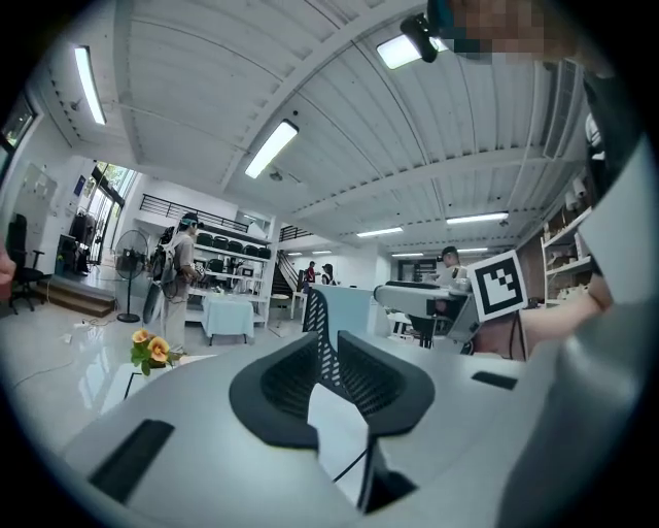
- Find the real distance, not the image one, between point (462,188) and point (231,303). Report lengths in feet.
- ~13.6 ft
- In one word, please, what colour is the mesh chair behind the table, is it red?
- Black
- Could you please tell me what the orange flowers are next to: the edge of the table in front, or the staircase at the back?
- The edge of the table
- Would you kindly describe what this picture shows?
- A fisheye view of a bright, white-walled indoor workspace with a pale table and a black mesh chair in front, orange flowers, a standing fan, shelves and several people in the background.
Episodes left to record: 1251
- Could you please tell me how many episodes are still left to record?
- There are 1251 episodes left to record.
